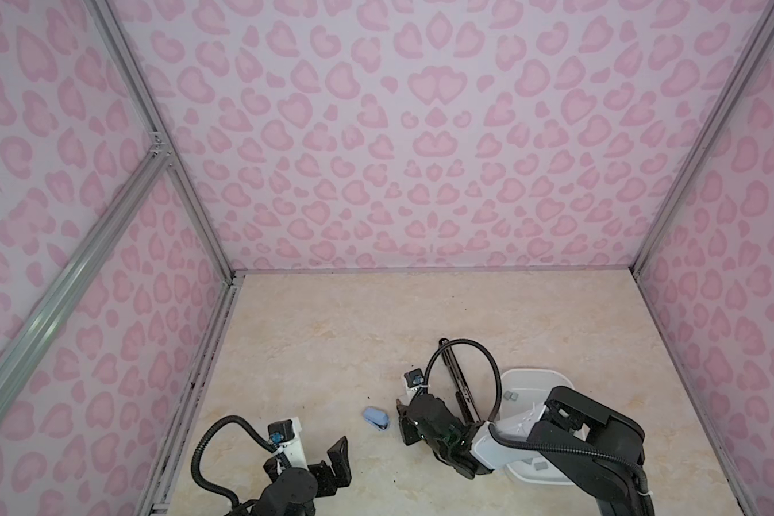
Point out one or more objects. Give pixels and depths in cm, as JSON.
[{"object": "blue mini stapler", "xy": [380, 419], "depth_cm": 91.5}]
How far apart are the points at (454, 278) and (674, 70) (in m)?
0.666
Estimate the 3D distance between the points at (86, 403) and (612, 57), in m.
1.176
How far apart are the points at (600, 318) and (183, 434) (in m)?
1.045
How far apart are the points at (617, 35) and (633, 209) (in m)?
0.436
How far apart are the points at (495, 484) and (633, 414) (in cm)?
35.9
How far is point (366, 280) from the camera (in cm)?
122.2
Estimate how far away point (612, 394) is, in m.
0.981
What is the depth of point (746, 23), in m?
0.799
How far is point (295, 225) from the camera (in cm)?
114.6
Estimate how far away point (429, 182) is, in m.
1.058
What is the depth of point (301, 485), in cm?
59.1
